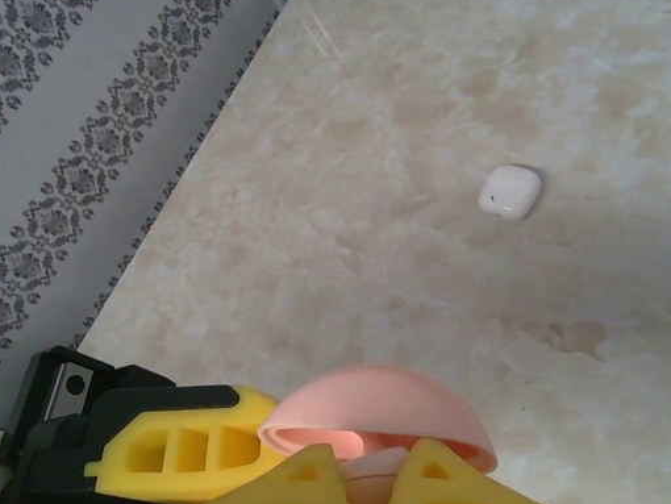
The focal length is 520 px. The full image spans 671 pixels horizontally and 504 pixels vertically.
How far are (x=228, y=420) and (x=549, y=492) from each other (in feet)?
0.91

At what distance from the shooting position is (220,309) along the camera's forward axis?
21.10 inches

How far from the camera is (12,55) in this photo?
22.75 inches

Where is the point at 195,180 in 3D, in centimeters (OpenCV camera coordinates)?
(-17.4, -8.8, 66.4)

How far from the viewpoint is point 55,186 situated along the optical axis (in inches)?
25.00

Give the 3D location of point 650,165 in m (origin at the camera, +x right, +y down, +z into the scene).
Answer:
(0.244, -0.067, 0.388)

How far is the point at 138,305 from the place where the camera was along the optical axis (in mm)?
603

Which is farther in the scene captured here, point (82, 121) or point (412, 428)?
point (82, 121)

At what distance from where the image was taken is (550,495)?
31.5 cm

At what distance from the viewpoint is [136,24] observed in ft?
2.21

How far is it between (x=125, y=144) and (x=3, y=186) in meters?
0.15

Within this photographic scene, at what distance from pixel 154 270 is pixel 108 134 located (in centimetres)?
19.1

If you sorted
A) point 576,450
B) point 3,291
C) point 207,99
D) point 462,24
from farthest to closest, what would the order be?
point 207,99 → point 3,291 → point 462,24 → point 576,450

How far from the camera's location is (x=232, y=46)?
788mm

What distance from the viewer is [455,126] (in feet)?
1.64

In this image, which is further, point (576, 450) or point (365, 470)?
point (576, 450)

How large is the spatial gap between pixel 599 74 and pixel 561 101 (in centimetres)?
4.0

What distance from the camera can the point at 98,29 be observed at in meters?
0.64

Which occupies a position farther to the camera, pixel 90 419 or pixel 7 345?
pixel 7 345

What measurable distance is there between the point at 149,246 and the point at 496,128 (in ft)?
1.40

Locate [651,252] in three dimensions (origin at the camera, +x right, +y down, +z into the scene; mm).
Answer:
(227, 0, 356)

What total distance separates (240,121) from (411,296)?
0.37m

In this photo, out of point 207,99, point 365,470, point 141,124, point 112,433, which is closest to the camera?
point 365,470
